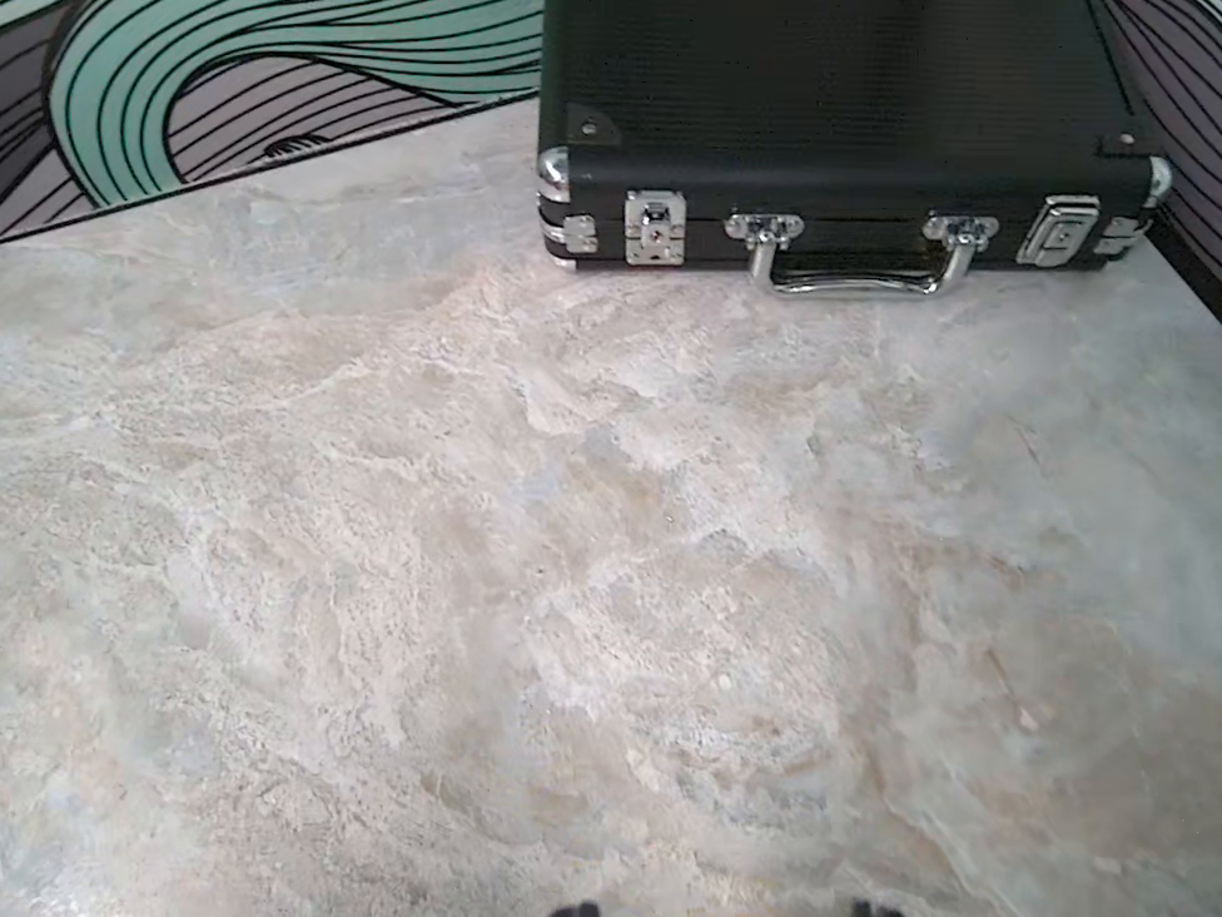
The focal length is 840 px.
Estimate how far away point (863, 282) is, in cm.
42.3
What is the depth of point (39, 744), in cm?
30.5
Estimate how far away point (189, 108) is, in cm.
46.0
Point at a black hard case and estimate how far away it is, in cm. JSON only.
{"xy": [865, 70], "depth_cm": 41.5}
